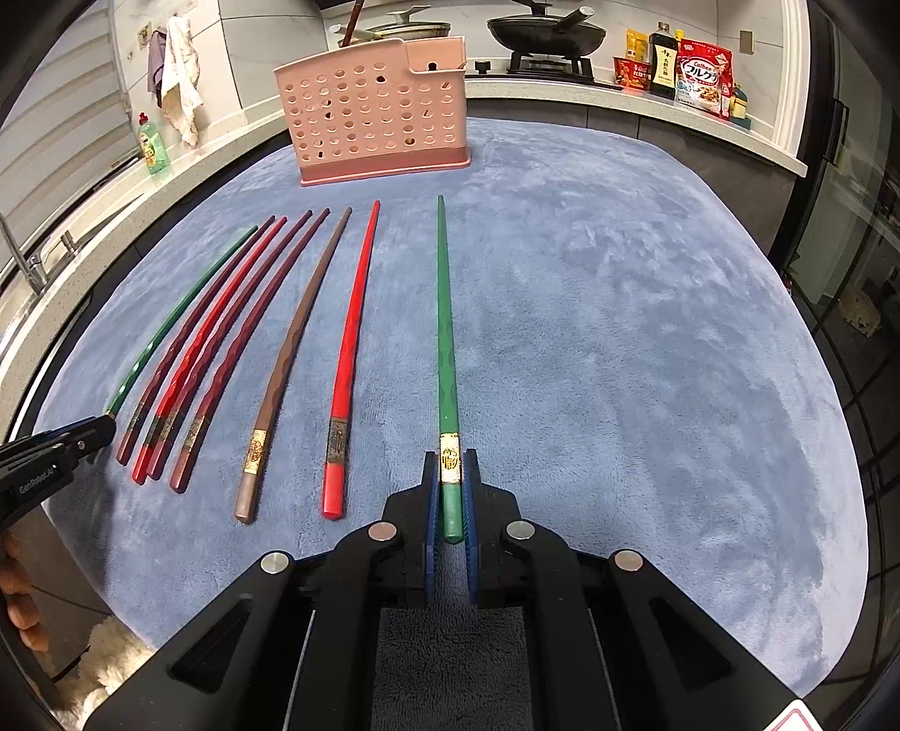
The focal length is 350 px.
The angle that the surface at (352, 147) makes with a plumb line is 2 degrees.
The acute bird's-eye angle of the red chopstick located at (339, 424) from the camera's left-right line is 90 degrees.
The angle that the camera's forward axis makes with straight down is 38 degrees.
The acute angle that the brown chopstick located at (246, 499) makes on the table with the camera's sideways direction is 81 degrees.
